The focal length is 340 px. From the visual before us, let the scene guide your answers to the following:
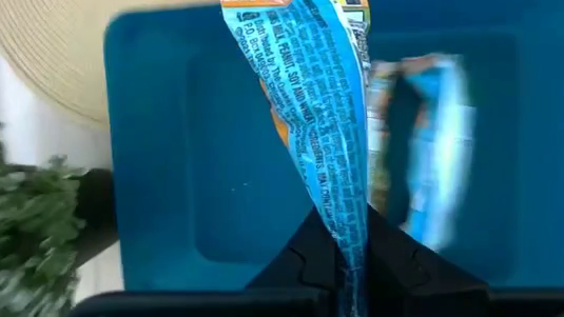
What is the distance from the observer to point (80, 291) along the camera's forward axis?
0.319 m

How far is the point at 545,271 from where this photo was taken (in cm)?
17.2

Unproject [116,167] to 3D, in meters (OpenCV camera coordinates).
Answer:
(-0.097, 0.006, 0.208)

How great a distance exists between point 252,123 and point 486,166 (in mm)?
163

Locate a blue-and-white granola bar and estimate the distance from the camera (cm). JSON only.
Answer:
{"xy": [319, 98], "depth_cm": 8.4}

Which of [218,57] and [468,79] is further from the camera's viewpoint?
[218,57]

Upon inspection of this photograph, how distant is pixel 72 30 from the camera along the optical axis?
11.56 inches

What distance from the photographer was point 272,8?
0.082m

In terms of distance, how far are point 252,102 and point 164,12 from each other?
8.6 cm

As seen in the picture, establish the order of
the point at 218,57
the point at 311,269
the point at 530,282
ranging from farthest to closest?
the point at 218,57 > the point at 530,282 > the point at 311,269

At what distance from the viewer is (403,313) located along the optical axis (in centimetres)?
5.9

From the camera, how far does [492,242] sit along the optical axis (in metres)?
0.214

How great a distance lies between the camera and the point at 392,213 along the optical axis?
22.4 cm

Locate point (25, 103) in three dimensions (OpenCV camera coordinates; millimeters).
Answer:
(-226, -49, 316)

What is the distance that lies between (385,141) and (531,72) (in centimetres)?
9.9

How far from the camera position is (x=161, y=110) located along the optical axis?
0.245 metres

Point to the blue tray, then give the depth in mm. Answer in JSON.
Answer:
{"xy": [199, 151], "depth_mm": 270}

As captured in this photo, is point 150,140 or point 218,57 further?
point 218,57

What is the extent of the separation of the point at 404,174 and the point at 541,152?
85 millimetres
